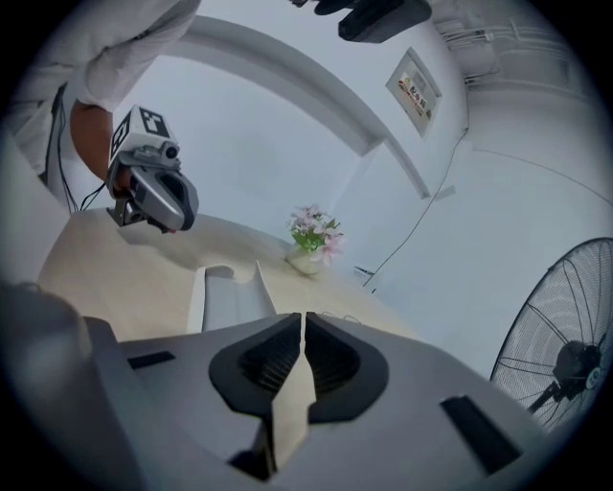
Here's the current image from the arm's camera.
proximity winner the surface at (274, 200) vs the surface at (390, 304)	The surface at (274, 200).
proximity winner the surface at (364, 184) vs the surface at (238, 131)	The surface at (238, 131).
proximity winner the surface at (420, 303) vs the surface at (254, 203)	The surface at (254, 203).
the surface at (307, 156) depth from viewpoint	0.69 m.
